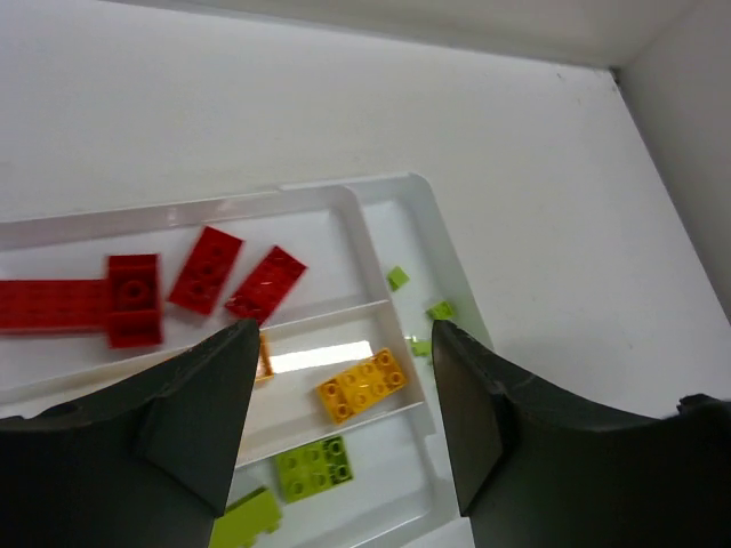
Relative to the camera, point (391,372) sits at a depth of 34.0 centimetres.
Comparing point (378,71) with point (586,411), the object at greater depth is point (378,71).
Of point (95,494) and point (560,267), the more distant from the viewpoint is point (560,267).
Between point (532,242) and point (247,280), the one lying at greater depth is point (532,242).
